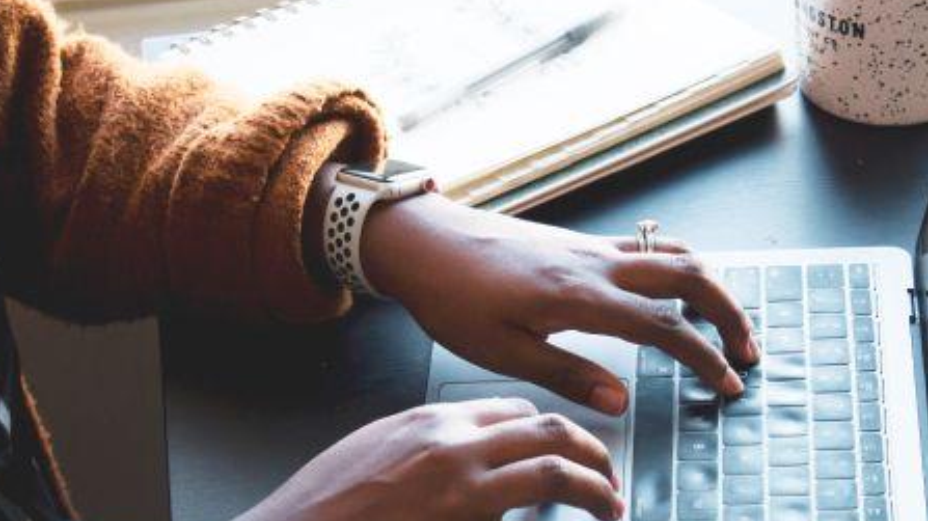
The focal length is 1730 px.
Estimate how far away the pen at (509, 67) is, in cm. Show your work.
Edge pixels: (399, 127), (614, 16)
Actual size across the line of sight ≈ 13.8 cm
Size in pixels = √((614 - 399)² + (127 - 16)²) = 242 px
Depth = focal length · actual size / size in pixels = 1730 · 13.8 / 242 = 98.7 cm
